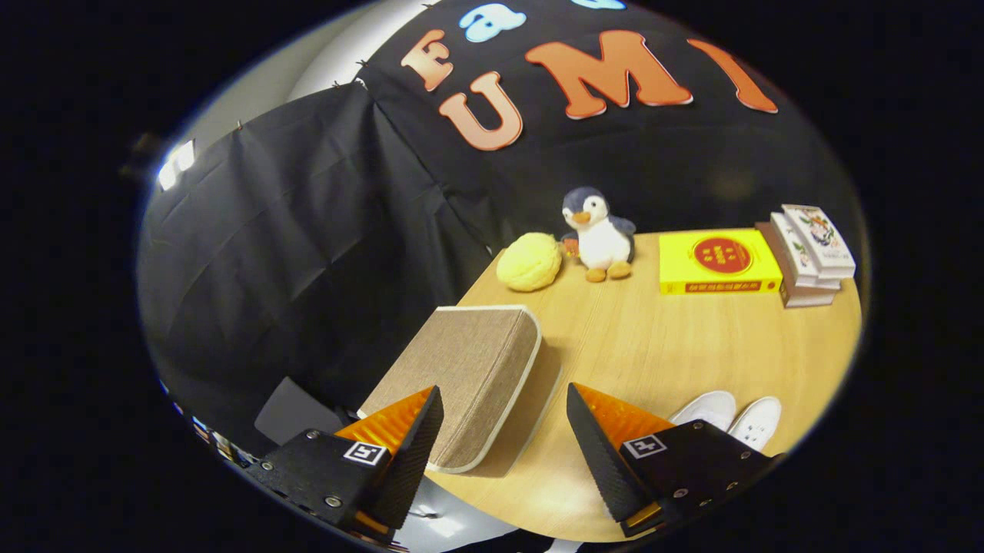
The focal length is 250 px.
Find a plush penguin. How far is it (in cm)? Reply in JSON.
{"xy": [606, 243], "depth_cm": 54.6}
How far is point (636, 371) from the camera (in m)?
0.345
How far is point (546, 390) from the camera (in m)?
0.398
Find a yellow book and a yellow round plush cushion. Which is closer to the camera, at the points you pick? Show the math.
Yellow book: pixel (716, 262), depth ≈ 37.0 cm
Yellow round plush cushion: pixel (527, 267), depth ≈ 62.2 cm
Depths: 37.0 < 62.2
Closer: yellow book
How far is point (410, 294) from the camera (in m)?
1.208
